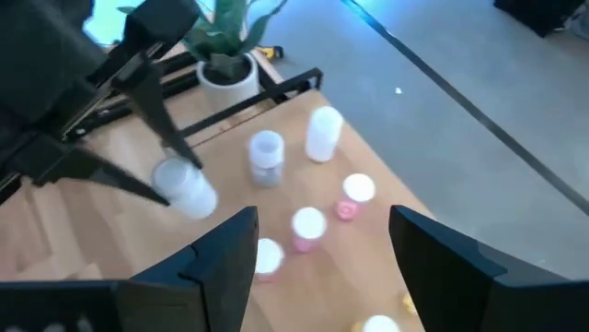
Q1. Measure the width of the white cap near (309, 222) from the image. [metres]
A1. Approximately 0.028 m.

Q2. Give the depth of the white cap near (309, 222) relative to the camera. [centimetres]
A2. Approximately 24.2 cm.

